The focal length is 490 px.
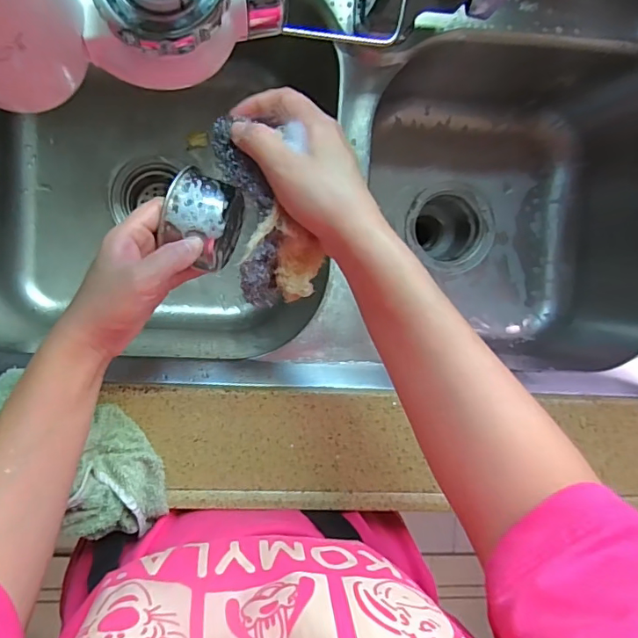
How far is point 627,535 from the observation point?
0.25 m

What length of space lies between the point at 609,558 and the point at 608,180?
455 millimetres

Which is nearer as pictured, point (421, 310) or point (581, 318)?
point (421, 310)

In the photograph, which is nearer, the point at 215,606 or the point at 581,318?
the point at 215,606

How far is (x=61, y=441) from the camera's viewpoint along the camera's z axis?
28.3 cm

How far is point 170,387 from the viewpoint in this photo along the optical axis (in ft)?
1.29

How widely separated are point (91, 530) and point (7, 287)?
0.29 m

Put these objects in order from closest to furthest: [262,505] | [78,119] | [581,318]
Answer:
[262,505] < [78,119] < [581,318]

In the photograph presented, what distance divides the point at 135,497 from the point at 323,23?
42.0 cm

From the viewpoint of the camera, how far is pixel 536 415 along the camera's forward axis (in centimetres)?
28.7

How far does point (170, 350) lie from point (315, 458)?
0.17m

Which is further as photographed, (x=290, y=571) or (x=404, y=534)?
(x=404, y=534)

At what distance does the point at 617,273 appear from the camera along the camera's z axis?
22.59 inches

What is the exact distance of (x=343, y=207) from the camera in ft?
0.96

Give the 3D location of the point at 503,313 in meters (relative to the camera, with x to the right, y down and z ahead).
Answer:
(0.214, -0.007, 0.639)

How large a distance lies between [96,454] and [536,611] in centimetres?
29.5

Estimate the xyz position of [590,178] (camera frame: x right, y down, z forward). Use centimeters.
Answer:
(28.9, -15.5, 59.9)

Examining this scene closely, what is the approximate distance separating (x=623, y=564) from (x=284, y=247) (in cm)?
23.3

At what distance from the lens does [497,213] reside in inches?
24.98

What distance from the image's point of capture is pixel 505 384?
28.8cm

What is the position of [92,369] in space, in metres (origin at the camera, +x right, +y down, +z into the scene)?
(-0.147, 0.033, 0.298)

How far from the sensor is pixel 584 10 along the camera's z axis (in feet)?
1.93

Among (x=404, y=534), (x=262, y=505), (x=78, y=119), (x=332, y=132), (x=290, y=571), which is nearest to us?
(x=290, y=571)
